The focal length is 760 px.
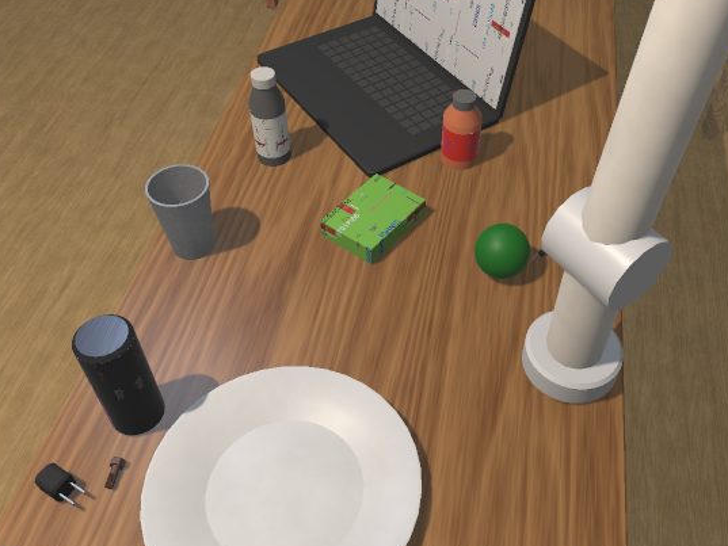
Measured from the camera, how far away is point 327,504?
0.71 metres

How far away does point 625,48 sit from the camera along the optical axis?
2.68m

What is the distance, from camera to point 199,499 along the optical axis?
72.1 centimetres

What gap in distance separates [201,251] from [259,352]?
16.1 cm

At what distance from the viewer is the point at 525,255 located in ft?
2.81

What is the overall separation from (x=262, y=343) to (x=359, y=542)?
251 mm

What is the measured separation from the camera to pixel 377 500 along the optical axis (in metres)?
0.71

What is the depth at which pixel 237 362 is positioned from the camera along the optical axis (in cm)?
82.6

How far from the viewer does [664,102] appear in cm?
52.8

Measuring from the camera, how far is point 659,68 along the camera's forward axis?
516mm

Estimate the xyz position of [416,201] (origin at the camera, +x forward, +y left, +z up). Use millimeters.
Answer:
(944, -66, 90)

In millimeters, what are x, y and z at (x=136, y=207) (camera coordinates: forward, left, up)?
(2184, 639, 184)

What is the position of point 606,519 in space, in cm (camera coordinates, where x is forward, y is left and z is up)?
(69.9, -22.6, -23.0)

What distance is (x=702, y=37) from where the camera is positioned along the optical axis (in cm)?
48.9

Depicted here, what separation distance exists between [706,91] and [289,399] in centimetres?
48.5
